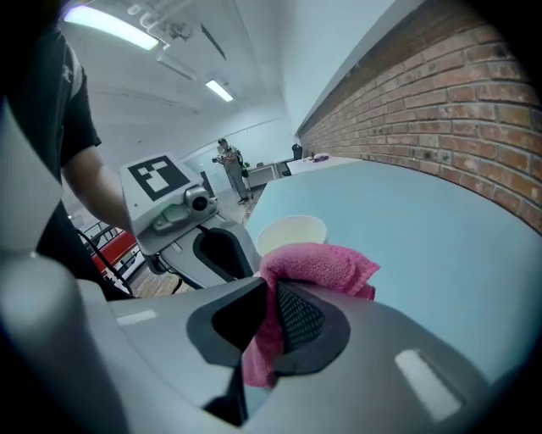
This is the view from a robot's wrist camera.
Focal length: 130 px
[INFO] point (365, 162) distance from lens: 0.770 m
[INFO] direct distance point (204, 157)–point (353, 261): 5.165 m
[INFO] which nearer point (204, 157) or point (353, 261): Point (353, 261)
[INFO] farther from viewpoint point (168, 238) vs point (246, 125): Point (246, 125)
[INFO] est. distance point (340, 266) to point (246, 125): 4.732 m
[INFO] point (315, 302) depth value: 0.067 m
